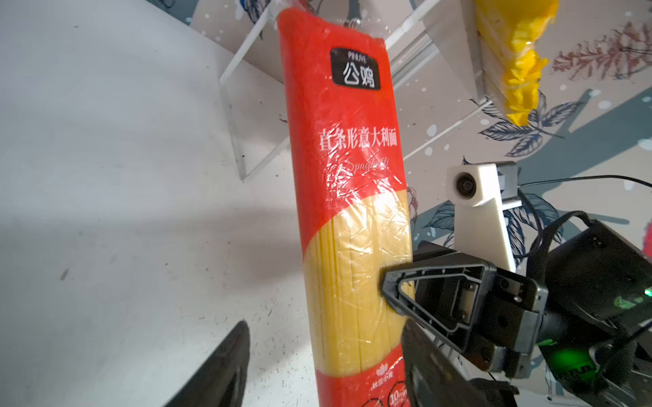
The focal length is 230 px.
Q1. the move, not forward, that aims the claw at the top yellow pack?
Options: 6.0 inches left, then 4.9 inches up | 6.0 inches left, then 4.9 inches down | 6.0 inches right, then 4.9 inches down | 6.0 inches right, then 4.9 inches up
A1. 6.0 inches right, then 4.9 inches up

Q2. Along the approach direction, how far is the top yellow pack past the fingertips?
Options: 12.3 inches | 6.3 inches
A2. 6.3 inches

